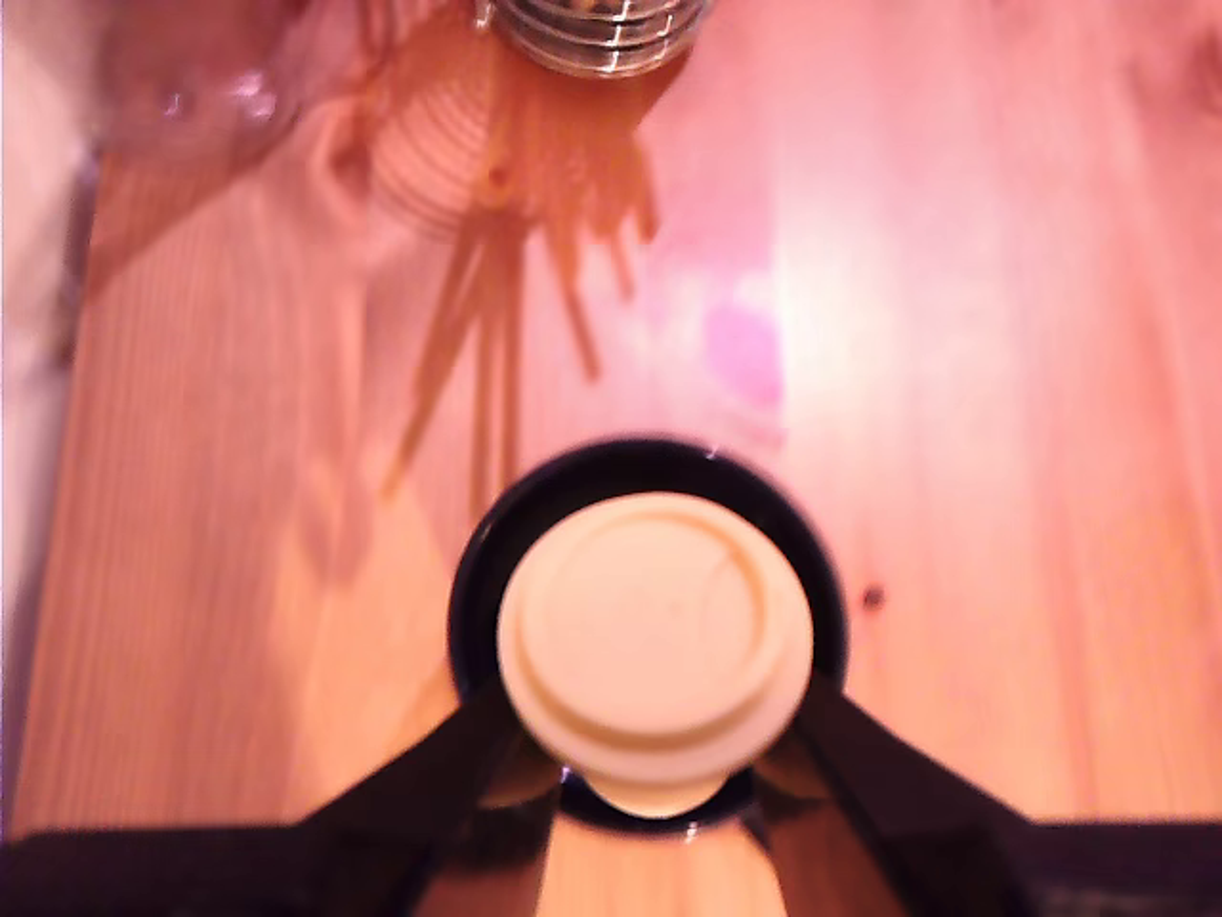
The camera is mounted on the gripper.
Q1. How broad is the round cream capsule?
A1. 1.3 inches

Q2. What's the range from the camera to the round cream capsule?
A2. 3.6 inches

